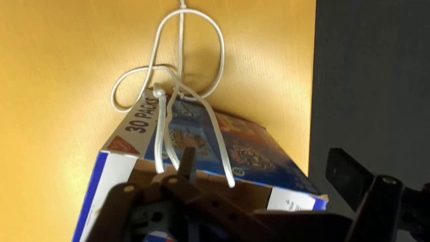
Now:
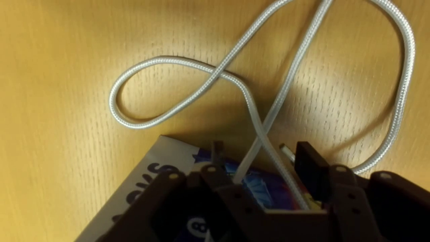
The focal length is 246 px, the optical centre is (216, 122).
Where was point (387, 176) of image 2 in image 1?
on the gripper
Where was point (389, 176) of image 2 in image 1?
on the gripper
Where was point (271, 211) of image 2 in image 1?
on the gripper
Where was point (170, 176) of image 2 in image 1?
on the gripper
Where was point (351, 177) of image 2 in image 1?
on the gripper
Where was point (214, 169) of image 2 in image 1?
on the gripper
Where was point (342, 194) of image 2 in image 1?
on the gripper
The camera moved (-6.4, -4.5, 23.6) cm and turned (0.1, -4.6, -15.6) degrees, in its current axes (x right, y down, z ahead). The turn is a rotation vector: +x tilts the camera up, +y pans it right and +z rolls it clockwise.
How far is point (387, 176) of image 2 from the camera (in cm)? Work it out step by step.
Match in image 1: it moves with the camera, so can't triangulate
Depth by eye ≈ 11.6 cm
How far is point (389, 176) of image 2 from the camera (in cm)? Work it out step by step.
Match in image 1: it moves with the camera, so can't triangulate
Depth by eye ≈ 11.5 cm
